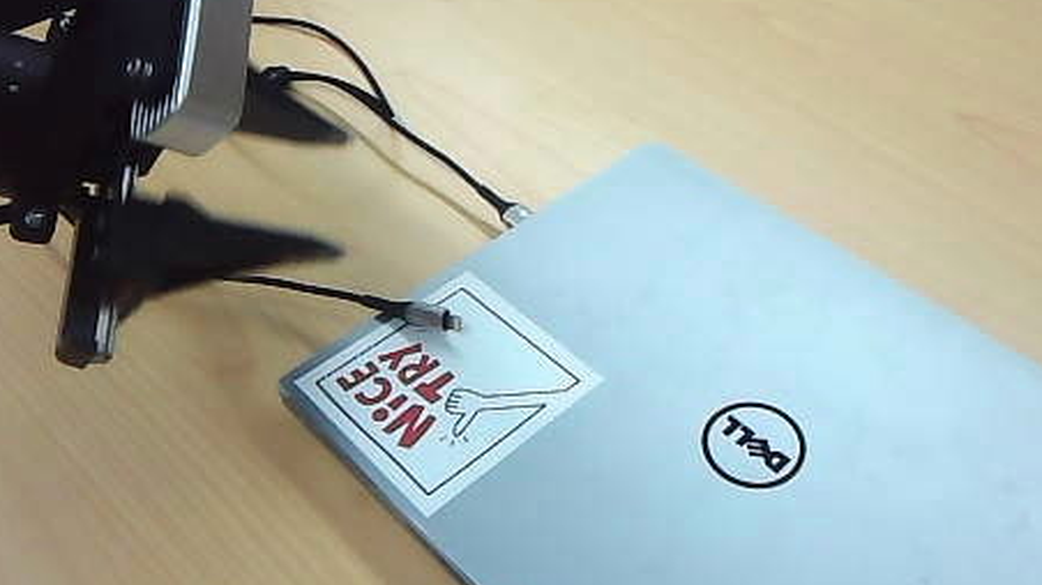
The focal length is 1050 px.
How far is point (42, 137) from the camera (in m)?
0.35
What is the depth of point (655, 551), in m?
0.37
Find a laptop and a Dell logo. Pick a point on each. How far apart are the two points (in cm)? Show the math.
Laptop: at (849, 551), depth ≈ 37.4 cm
Dell logo: at (752, 438), depth ≈ 40.9 cm
Gap across the image ≈ 4.5 cm
Depth gap = 40.9 − 37.4 = 3.5 cm
Total distance = √(gap across the image² + depth gap²) = √(4.5² + 3.5²) = 5.7 cm
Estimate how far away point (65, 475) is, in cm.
41.9
